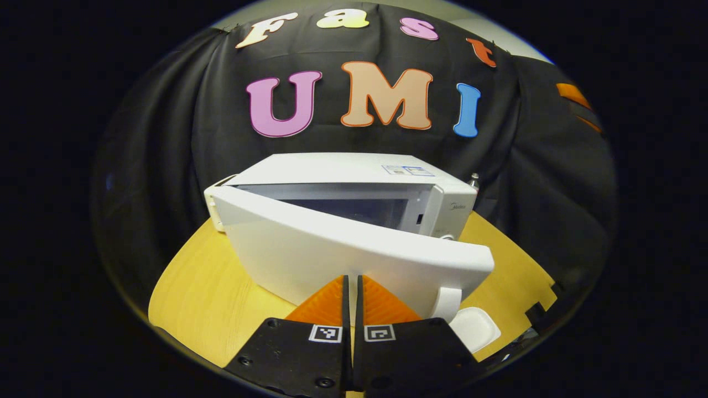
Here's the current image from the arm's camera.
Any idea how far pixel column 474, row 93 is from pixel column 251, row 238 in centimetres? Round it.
approx. 93 cm

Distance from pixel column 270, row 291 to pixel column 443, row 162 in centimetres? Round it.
approx. 77 cm

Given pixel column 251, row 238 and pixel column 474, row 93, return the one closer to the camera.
pixel column 251, row 238

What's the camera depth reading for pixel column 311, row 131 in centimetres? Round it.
approx. 55 cm

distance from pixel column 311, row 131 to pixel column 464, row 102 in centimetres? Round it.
approx. 63 cm

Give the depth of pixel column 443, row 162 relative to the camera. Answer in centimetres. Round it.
approx. 66 cm

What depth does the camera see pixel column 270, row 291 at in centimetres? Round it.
approx. 28 cm

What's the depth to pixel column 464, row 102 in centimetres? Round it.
approx. 51 cm

